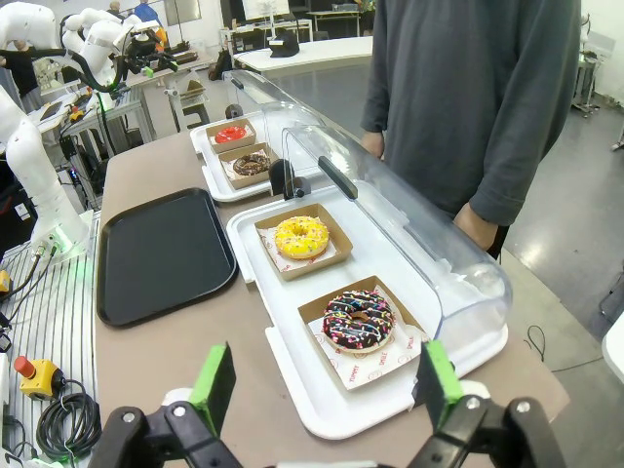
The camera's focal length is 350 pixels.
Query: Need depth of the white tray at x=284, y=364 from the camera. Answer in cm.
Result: 42.4 centimeters.
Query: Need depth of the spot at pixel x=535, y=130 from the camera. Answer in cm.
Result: 44.0 centimeters.
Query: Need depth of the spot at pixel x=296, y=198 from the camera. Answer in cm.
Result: 68.8 centimeters.
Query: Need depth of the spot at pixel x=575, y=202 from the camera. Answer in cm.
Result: 196.9 centimeters.
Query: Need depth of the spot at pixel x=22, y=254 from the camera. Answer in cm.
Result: 89.3 centimeters.
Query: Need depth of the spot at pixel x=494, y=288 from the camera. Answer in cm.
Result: 32.9 centimeters.
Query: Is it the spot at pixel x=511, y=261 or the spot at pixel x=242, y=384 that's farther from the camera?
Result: The spot at pixel x=511, y=261.
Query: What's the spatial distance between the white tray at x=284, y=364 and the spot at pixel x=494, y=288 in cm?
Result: 26.6 centimeters.
